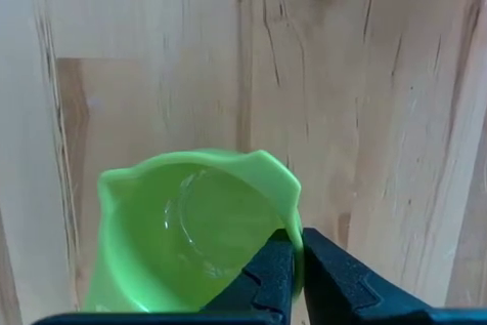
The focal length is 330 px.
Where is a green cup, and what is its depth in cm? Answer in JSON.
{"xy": [195, 205], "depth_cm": 12.6}
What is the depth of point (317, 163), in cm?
13.8
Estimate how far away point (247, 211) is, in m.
0.124
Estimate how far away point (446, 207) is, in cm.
13.4
